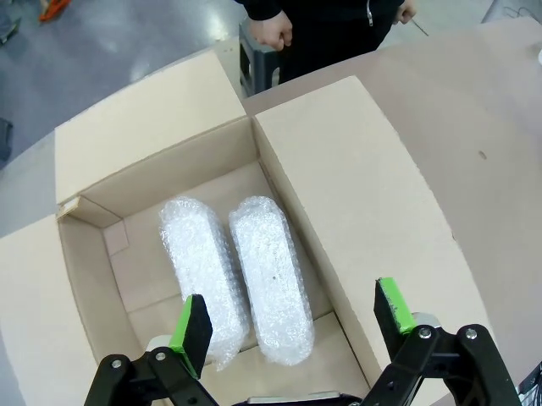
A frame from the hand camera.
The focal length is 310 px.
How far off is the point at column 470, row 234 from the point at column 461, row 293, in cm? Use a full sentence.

The actual distance between the point at column 461, row 293 and the point at column 470, row 234 is close to 16.5 centimeters.

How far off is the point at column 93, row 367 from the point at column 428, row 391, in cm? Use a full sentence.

The actual distance between the point at column 428, row 391 and the point at column 93, row 367 is close to 32.7 centimeters.

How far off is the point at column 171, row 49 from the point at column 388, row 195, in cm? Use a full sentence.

The actual distance between the point at column 388, row 195 and the point at column 171, row 49 is close to 177.5 centimeters.

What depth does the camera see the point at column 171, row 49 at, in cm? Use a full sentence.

Measured from the camera, the point at column 171, row 49 is 160.8 centimeters away.

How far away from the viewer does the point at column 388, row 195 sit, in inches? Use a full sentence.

Relative to the camera, the point at column 388, row 195 sits at a depth of 10.7 inches.

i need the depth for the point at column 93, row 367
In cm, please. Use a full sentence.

The point at column 93, row 367 is at a depth of 24.2 centimeters.

